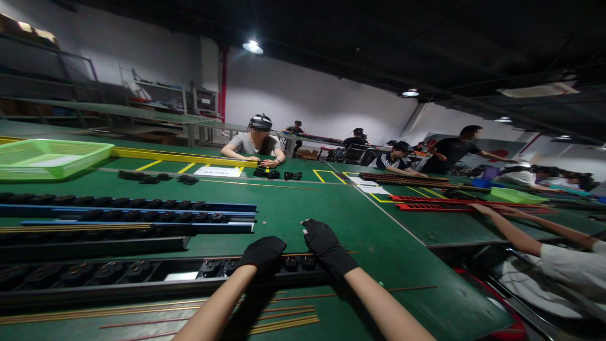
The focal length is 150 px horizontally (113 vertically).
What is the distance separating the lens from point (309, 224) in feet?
1.398

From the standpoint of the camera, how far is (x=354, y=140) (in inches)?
141.45

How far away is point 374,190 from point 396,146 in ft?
4.324

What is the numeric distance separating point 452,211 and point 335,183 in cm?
78.6

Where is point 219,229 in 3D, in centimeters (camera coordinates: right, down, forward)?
(-25.4, 24.1, 46.7)

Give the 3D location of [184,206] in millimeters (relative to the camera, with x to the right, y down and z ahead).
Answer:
(-397, 159, 514)

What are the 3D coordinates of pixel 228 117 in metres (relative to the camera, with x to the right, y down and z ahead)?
(-3.062, -2.921, 6.249)

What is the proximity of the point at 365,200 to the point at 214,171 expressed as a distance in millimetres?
930

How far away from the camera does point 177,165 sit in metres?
1.263

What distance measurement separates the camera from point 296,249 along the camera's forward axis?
1.502 feet

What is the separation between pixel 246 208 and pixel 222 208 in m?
0.081

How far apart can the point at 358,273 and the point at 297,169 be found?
968 millimetres

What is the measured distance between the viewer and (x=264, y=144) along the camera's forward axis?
1499 millimetres

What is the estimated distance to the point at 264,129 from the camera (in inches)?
54.21

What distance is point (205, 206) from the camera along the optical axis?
529 millimetres

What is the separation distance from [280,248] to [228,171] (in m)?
0.766

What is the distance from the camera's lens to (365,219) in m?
0.677

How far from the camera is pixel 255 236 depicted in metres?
0.488
